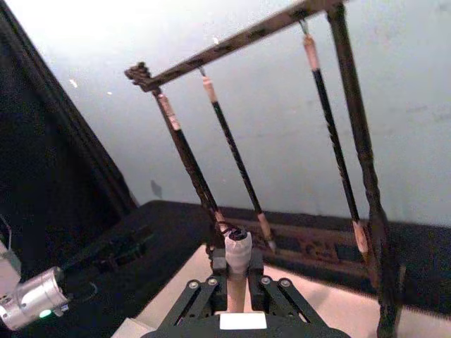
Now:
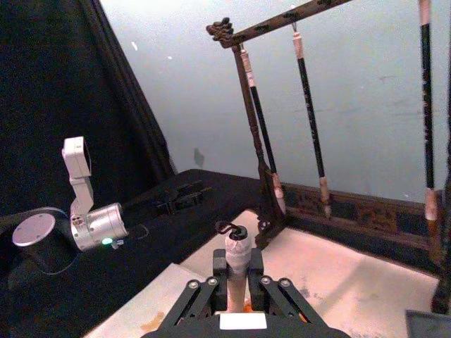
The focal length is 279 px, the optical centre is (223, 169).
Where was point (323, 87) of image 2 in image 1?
[258, 114]
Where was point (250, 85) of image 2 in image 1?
[175, 129]
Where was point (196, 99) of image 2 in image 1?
[143, 133]
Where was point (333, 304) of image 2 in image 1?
out of view
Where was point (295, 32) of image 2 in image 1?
[204, 76]
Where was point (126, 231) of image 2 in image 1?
[66, 298]
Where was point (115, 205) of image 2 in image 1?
[51, 271]
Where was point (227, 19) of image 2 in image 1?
[142, 64]
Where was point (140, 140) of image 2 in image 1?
[94, 178]
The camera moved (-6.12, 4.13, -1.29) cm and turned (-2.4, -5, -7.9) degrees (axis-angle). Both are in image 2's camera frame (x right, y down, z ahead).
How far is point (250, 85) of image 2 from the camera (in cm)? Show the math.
In image 1: (175, 129)
Lens distortion: small
Corrected for the turn = (175, 129) rotated by (2.4, 5, 7.9) degrees = (206, 113)
Shift in x = 206 - 250 = -44 px
Pixels from centre = 206 - 223 = -17 px
Depth = (focal length * move right - pixels from centre * move ahead) / shift = (279 * (-6.12) - (-17) * (-1.29)) / (-44) = (-1707.48 - 21.93) / (-44) = -1729.41 / (-44) = 39.3 cm
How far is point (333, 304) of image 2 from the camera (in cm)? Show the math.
In image 1: out of view, so can't triangulate
Depth ≈ 34.5 cm
